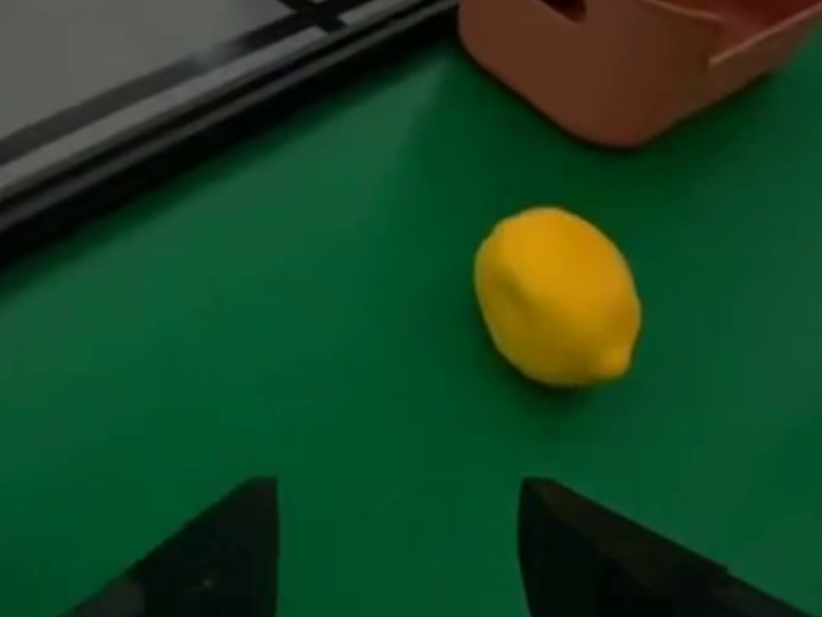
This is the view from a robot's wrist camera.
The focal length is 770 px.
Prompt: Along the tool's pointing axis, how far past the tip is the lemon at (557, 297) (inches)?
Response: 6.0 inches

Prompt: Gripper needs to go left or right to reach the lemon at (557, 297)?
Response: Right

